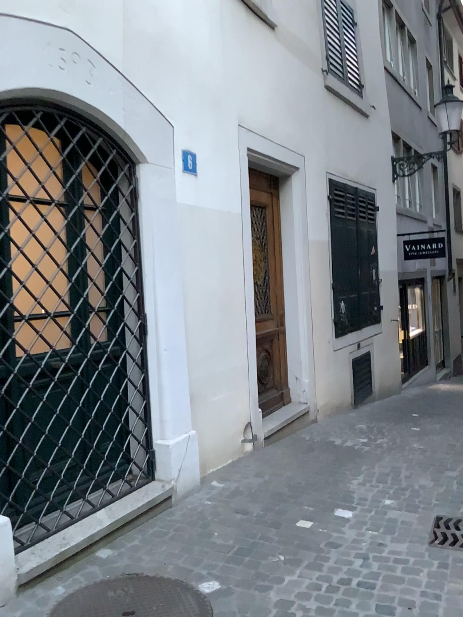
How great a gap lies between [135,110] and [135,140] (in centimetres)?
20

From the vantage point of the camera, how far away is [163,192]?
3.99 metres

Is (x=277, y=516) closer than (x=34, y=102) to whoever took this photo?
No

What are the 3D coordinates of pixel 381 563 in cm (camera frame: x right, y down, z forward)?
(77, 130, 304)

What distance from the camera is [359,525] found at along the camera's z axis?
3553 mm

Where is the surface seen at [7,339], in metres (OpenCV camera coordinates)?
(-1.18, 0.16, 3.08)

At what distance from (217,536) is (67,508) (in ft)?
2.87

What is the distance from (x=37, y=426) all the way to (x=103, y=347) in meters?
0.60

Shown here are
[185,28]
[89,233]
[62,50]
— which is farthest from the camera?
[185,28]

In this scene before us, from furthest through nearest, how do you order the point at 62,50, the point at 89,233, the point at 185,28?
1. the point at 185,28
2. the point at 89,233
3. the point at 62,50

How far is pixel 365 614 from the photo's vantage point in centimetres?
254

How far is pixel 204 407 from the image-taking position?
461 cm

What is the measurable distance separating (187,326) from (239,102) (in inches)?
79.8

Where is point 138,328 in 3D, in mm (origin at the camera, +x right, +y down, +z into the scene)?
(-599, 130, 3761)

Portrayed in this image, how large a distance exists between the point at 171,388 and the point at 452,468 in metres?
2.30

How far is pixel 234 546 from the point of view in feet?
10.7

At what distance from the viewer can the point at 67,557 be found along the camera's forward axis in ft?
9.92

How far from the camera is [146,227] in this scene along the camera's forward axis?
3815mm

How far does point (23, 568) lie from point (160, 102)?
2.92 metres

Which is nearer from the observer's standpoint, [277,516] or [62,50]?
[62,50]

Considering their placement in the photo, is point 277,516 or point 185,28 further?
point 185,28

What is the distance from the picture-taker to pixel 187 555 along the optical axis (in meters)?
3.17

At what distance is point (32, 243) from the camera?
10.3ft
